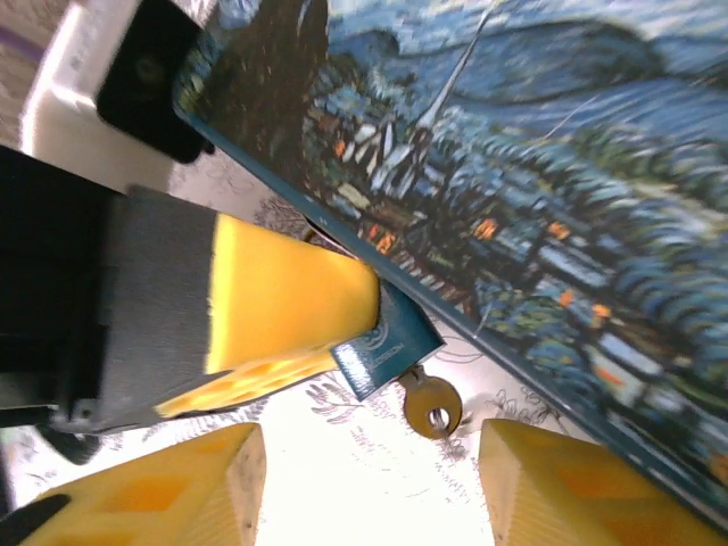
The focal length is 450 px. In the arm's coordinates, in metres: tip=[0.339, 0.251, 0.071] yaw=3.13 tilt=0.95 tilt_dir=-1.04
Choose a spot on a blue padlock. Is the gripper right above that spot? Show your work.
Blue padlock: pixel (387, 347)
Going straight down, the gripper lands at: (478, 434)
Offset right in the picture ≈ 0.001 m
Offset up in the picture ≈ 0.021 m
Picture right, in the arm's axes = (cos(yaw), sin(yaw)) = (cos(3.13), sin(3.13)) = (-1.000, 0.012)
Picture up, in the arm's axes = (-sin(yaw), cos(yaw)) = (-0.012, -1.000)
Move = offset right · picture right + offset up · picture up = 0.001 · (-1.000, 0.012) + 0.021 · (-0.012, -1.000) = (-0.001, -0.021) m
New position = tip + move = (0.339, 0.251) + (-0.001, -0.021) = (0.338, 0.230) m
Distance to move = √((-0.001)² + (-0.021)²) = 0.021 m
Lined up (within 0.02 m)? 0.021 ≥ 0.02, so no
